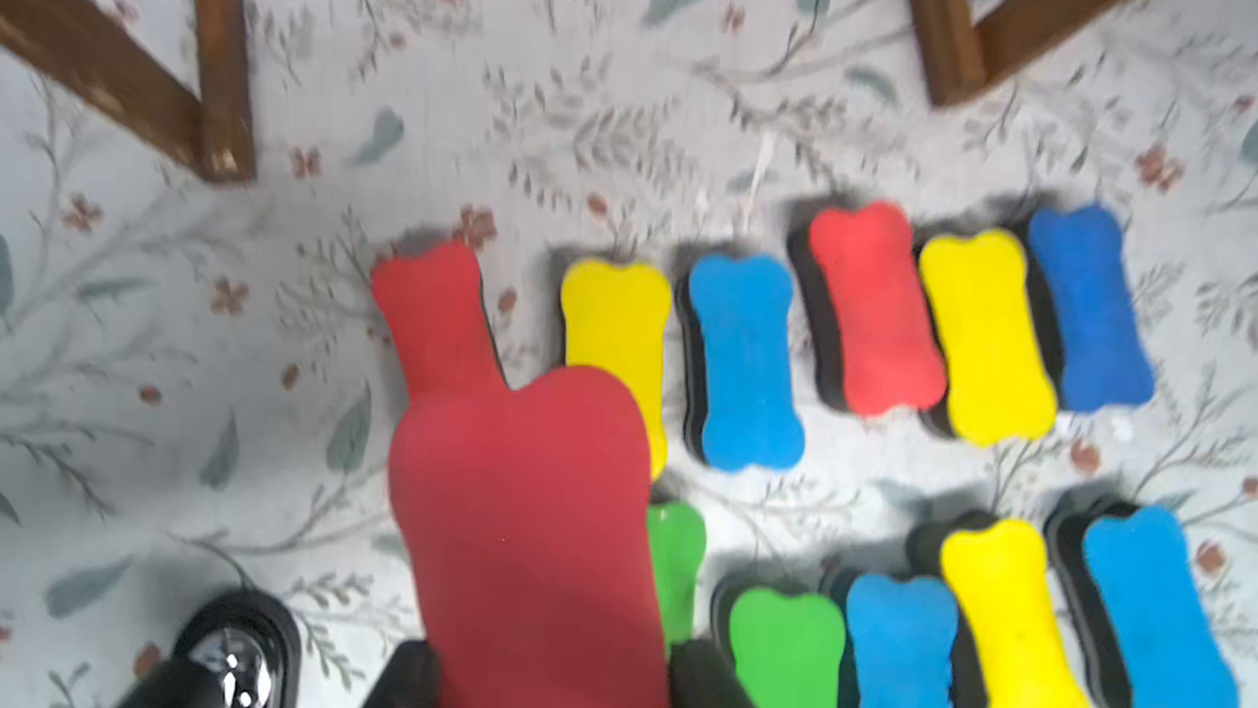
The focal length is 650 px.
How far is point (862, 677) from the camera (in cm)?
21.4
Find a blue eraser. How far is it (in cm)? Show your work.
Pixel: (901, 617)
Edge pixels: (860, 699), (950, 698)
Span in the image = √((950 − 860)² + (699 − 698)²) = 90 px
Real span ≈ 3.0 cm
Depth = focal length × real span ÷ span in the image = 650 × 3.0 ÷ 90 = 21.7 cm
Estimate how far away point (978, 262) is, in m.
0.234
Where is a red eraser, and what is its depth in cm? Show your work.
Pixel: (514, 471)
Edge pixels: (431, 645), (661, 623)
Span in the image = √((661 − 431)² + (645 − 623)²) = 231 px
Real span ≈ 3.2 cm
Depth = focal length × real span ÷ span in the image = 650 × 3.2 ÷ 231 = 9.0 cm
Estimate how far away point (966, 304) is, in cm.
23.2
